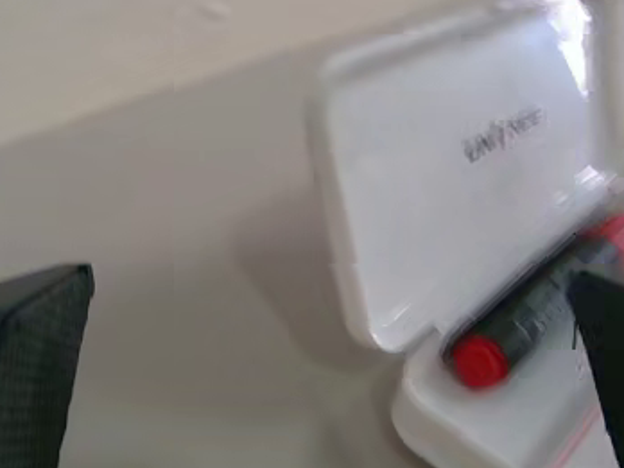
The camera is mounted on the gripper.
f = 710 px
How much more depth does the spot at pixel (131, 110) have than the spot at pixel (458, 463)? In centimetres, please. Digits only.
16.0
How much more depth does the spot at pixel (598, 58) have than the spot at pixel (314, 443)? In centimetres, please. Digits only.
8.8
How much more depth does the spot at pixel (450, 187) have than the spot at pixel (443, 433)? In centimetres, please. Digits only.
3.1
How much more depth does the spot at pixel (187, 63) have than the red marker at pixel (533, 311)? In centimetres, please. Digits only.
16.7
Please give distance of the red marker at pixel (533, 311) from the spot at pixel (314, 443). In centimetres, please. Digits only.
8.8
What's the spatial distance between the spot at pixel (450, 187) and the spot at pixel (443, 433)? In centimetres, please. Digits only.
7.6
